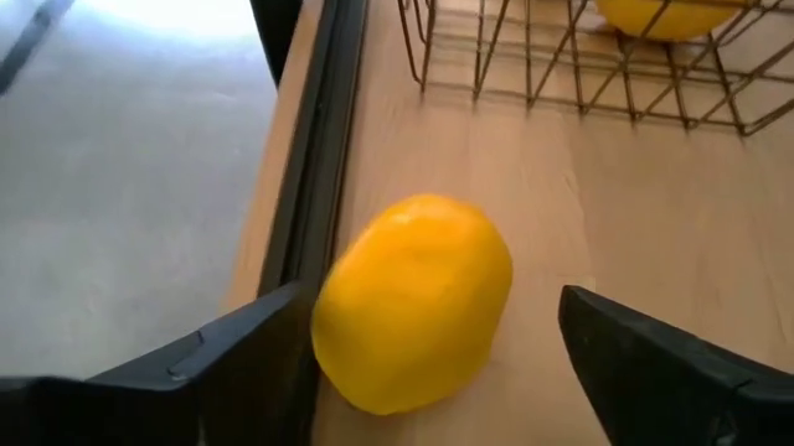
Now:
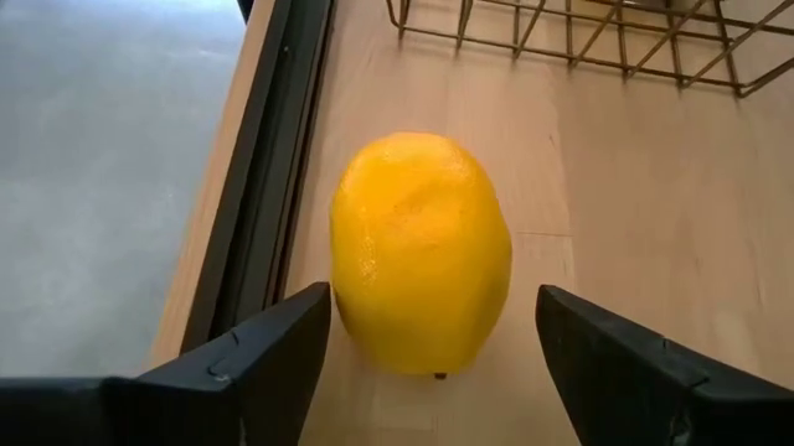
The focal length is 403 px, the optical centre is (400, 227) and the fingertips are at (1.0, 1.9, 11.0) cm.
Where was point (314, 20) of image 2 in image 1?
[344, 81]
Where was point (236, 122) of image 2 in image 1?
[278, 179]
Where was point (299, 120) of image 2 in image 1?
[334, 175]
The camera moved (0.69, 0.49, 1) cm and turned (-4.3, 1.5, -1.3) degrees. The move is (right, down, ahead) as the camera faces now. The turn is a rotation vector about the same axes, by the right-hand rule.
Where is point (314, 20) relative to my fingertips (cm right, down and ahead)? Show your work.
Same point in image 1: (344, 81)
Lens distortion: small
Without the rotation = (344, 81) rotated by (4.3, -1.5, 1.3) degrees = (335, 44)
Parallax in y = 44 - 20 = 24 px
Pixels from centre = 44 - 227 = -183 px
Depth = (focal length * move down - pixels from centre * move ahead) / parallax = (403 * 0.49 - (-183) * 1) / 24 = (197.47 - (-183)) / 24 = 380.47 / 24 = 15.9 cm
Right of the camera = (x - centre x) * depth / focal length = (314 - 400) * 15.9 / 403 = -3.4 cm
Down from the camera = (y - centre y) * depth / focal length = (20 - 227) * 15.9 / 403 = -8.2 cm
From the fingertips = (right, down, depth) - fingertips = (-3.4, -8.2, 15.9) - (1.0, 1.9, 11.0) = (-4.4, -10.1, 4.9) cm
Between the fingers? no
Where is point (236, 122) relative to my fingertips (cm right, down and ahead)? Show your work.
Same point in image 1: (278, 179)
Lens distortion: small
Without the rotation = (278, 179) rotated by (4.3, -1.5, 1.3) degrees = (266, 145)
Parallax in x = 266 - 236 = 30 px
Pixels from centre = 266 - 400 = -134 px
Depth = (focal length * move right - pixels from centre * move ahead) / parallax = (403 * 0.69 - (-134) * 1) / 30 = (278.07 - (-134)) / 30 = 412.07 / 30 = 13.7 cm
Right of the camera = (x - centre x) * depth / focal length = (236 - 400) * 13.7 / 403 = -5.6 cm
Down from the camera = (y - centre y) * depth / focal length = (122 - 227) * 13.7 / 403 = -3.6 cm
From the fingertips = (right, down, depth) - fingertips = (-5.6, -3.6, 13.7) - (1.0, 1.9, 11.0) = (-6.6, -5.5, 2.7) cm
Between the fingers? no
